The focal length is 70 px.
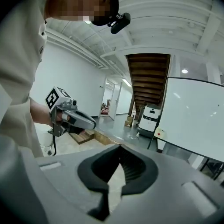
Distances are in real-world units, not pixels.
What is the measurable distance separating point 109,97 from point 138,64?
118.54 inches

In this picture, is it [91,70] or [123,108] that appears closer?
[91,70]

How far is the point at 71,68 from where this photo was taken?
179.9 centimetres

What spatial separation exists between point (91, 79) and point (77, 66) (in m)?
0.73

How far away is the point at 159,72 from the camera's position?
161.8cm

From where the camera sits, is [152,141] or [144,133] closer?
[152,141]

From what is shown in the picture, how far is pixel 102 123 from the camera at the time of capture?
8.292ft

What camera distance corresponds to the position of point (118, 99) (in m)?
3.21

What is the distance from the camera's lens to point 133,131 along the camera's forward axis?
2.30 meters

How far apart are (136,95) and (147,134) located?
1889 millimetres

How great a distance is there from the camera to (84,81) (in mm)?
2291

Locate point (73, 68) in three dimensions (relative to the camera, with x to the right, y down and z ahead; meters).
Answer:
(-1.312, -1.407, 1.836)

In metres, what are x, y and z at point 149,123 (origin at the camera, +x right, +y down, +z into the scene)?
(1.122, 0.346, 1.812)

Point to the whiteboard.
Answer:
(203, 118)

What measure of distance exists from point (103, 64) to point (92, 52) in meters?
0.60

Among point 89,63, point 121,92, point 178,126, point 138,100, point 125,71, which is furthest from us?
point 121,92

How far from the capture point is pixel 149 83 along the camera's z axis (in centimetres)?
219.8

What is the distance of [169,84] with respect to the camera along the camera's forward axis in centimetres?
67.3

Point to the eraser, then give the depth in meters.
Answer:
(159, 133), 0.674 meters
